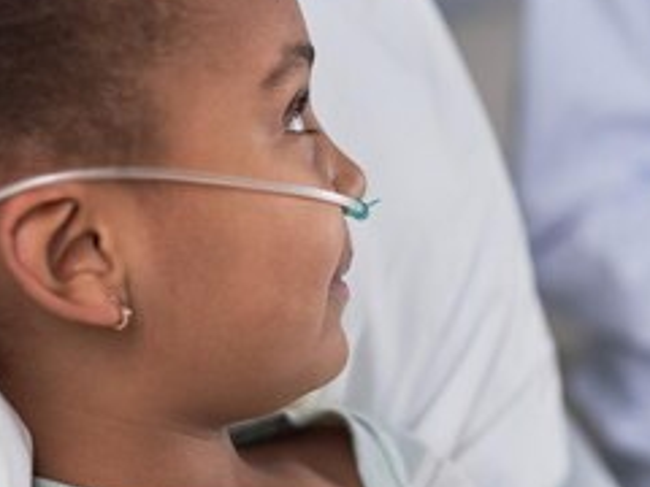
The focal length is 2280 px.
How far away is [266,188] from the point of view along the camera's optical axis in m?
0.81

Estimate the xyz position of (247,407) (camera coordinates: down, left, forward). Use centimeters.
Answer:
(6, 3, 84)

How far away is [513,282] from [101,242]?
40 centimetres

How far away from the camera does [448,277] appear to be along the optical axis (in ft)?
3.64

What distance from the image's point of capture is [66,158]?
771 mm

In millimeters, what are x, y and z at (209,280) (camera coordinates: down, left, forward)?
(13, 41, 814)

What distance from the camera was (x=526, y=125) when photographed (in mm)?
1634

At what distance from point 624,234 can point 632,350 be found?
0.12m

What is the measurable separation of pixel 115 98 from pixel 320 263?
0.11m

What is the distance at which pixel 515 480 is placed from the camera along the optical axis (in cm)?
114

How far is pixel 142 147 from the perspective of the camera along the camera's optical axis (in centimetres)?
78

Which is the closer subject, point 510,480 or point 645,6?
point 510,480

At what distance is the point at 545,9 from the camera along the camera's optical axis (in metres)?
1.63

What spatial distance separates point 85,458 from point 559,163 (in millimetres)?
828

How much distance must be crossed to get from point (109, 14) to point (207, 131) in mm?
56

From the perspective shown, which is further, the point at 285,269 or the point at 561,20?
the point at 561,20

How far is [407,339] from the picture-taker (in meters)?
1.09

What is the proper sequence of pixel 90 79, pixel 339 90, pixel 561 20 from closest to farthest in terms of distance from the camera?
pixel 90 79, pixel 339 90, pixel 561 20

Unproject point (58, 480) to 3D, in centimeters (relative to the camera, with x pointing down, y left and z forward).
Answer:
(9, 10, 83)

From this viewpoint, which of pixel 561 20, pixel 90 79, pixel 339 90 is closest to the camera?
pixel 90 79

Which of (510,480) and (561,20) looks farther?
(561,20)

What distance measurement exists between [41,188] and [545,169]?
88 cm

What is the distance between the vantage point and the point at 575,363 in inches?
72.7
